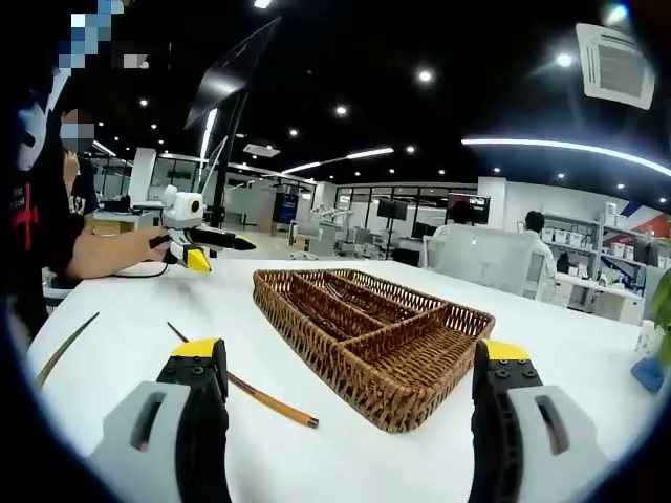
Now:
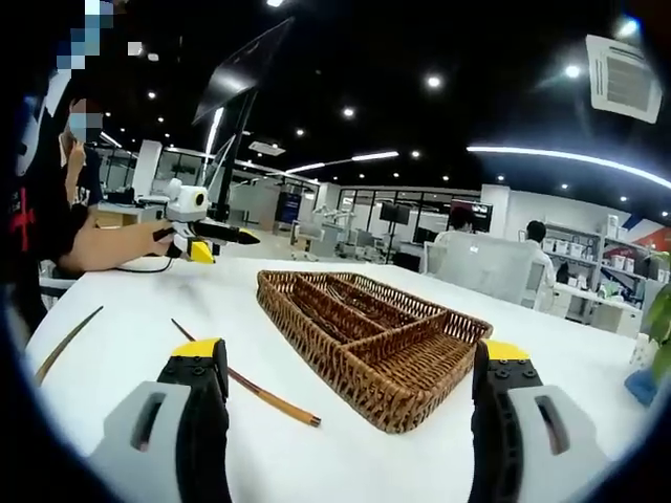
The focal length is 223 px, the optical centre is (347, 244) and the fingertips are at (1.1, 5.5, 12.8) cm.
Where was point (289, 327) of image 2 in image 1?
[286, 326]
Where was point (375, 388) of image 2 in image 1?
[375, 385]
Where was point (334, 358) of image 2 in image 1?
[331, 356]
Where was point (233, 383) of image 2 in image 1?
[230, 384]
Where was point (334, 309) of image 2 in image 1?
[332, 306]
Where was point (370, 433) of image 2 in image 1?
[371, 432]
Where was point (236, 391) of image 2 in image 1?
[233, 392]
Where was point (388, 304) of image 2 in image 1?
[387, 299]
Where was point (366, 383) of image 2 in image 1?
[365, 380]
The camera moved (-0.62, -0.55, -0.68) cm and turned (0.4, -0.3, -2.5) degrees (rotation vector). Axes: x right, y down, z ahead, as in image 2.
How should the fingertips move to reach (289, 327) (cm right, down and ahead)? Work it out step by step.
Same point in image 1: (286, 326)
Lens distortion: small
With the camera's turn undone = (286, 326) rotated by (-0.4, 0.3, 2.5) degrees = (284, 325)
Disparity in x = 284 − 289 = -5 px, too small to triangulate
Depth ≈ 26.6 cm
Right of the camera ≈ -7.4 cm
Down from the camera ≈ 10.8 cm
From the fingertips = (right, down, depth) − fingertips = (-7.4, 10.8, 26.6) − (1.1, 5.5, 12.8) = (-8.5, 5.3, 13.8) cm
Between the fingers? no
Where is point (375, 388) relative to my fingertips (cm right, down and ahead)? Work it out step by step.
Same point in image 1: (375, 385)
Lens distortion: too large to triangulate
Depth ≈ 15.2 cm
Right of the camera ≈ 2.3 cm
Down from the camera ≈ 11.7 cm
From the fingertips = (right, down, depth) − fingertips = (2.3, 11.7, 15.2) − (1.1, 5.5, 12.8) = (1.2, 6.2, 2.4) cm
Between the fingers? no
